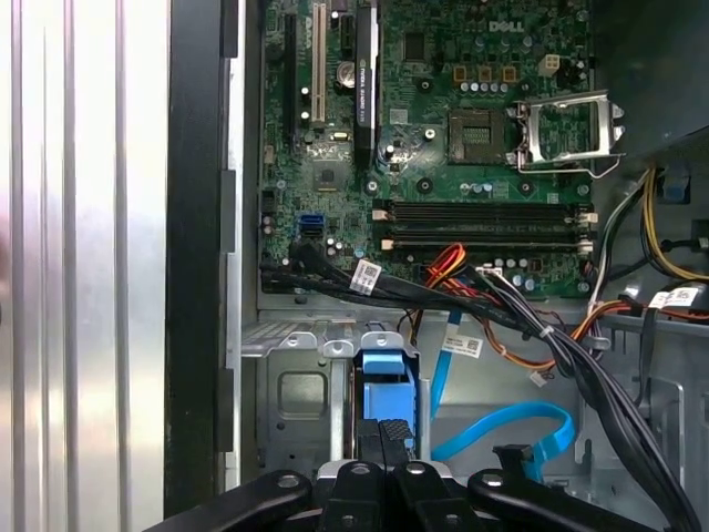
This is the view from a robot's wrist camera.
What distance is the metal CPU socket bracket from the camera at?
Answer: about 31.9 cm
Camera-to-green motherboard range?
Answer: about 32.4 cm
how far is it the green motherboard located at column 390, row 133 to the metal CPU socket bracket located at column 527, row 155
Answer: about 10.1 cm
